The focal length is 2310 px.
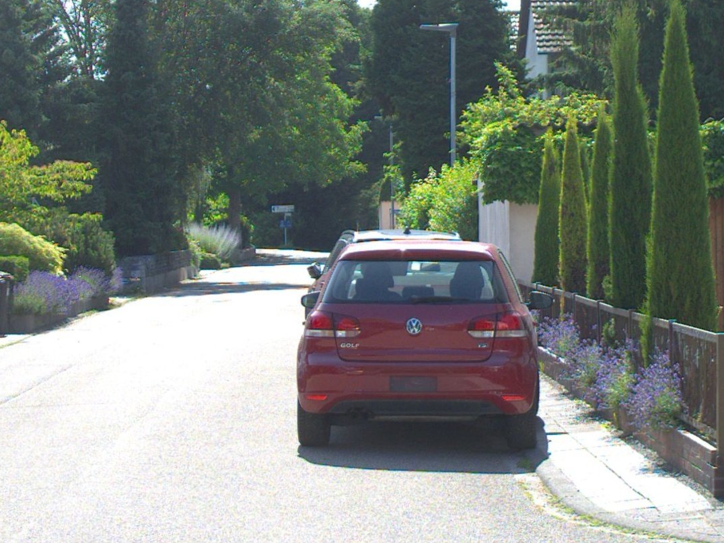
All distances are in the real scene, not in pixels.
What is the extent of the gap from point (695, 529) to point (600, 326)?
8.53 metres

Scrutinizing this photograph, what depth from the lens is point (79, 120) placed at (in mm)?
60675

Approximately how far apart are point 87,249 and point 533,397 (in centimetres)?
3104

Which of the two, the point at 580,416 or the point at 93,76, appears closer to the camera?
the point at 580,416

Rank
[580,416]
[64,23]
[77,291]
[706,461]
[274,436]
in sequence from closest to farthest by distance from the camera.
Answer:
1. [706,461]
2. [274,436]
3. [580,416]
4. [77,291]
5. [64,23]

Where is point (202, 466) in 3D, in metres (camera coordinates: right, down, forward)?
(-1.06, 1.29, 15.30)

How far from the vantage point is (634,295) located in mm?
18034

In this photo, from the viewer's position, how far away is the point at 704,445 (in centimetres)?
1422

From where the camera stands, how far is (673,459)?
1531cm

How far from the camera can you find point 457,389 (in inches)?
623

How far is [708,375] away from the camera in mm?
14385

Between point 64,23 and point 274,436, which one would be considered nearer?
point 274,436

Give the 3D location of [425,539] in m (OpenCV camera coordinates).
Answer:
(0.32, 1.36, 11.80)

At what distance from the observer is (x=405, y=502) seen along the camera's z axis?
1339 centimetres

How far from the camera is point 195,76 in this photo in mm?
64816

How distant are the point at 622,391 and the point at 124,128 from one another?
1804 inches

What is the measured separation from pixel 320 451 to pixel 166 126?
151 ft

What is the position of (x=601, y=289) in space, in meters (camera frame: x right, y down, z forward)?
(2.30, 0.18, 22.18)

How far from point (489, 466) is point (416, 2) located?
169ft

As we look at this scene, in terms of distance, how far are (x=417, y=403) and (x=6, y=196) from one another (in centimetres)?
3260

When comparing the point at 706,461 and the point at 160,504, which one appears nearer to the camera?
the point at 160,504

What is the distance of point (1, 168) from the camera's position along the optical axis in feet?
155

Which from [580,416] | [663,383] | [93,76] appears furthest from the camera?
[93,76]
